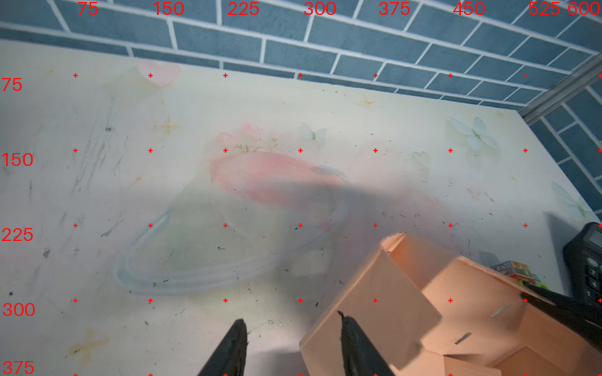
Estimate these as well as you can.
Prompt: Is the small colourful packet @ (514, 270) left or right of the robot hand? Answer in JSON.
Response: {"result": "right"}

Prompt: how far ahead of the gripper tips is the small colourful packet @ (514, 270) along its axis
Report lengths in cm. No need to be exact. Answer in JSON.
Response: {"result_cm": 14}

